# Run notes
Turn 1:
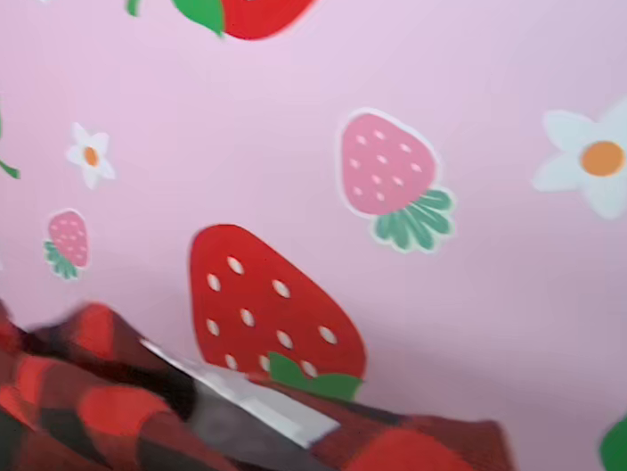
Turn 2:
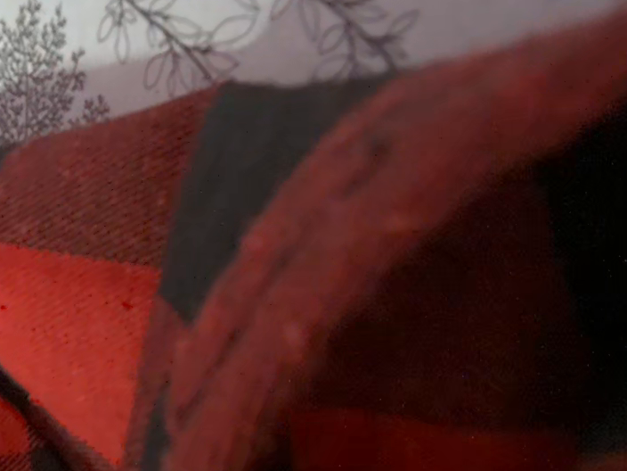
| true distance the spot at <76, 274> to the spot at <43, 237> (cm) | 0.8 |
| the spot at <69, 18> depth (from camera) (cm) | 10.0 |
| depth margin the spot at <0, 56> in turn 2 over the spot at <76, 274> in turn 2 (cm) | 2.1 |
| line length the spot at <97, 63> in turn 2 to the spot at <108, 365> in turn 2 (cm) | 4.8 |
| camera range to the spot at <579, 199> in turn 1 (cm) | 41.0 |
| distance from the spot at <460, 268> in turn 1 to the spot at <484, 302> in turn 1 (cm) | 2.6 |
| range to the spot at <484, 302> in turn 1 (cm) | 45.7 |
